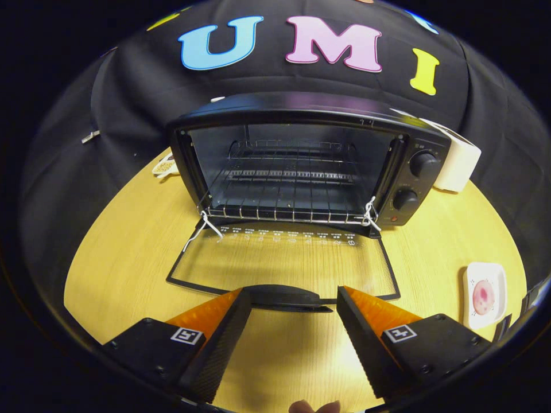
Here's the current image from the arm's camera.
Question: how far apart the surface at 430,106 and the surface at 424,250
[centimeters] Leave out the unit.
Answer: 80.4

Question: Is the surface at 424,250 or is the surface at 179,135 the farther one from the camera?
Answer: surface at 424,250

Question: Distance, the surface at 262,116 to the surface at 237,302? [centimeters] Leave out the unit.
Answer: 18.3

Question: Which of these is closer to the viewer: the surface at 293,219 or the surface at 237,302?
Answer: surface at 237,302

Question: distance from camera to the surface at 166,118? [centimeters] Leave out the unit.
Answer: 64.0

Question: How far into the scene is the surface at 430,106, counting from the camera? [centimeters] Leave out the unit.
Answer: 50.4

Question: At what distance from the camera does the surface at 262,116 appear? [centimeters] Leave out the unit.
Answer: 16.2

